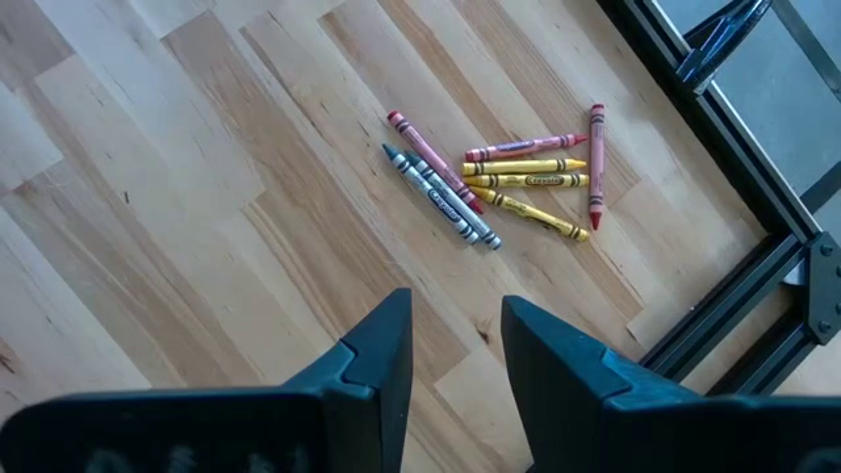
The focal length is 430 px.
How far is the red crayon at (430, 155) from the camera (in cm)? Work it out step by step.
Actual span ≈ 9.1 cm
Edge pixels: (391, 113), (483, 213)
Apparent span = sqrt((483 - 391)^2 + (213 - 113)^2) = 136 px
Depth = focal length * actual span / apparent span = 430 * 9.1 / 136 = 28.8 cm
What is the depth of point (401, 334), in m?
0.079
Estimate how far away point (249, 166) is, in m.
0.276
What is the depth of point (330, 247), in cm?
28.1
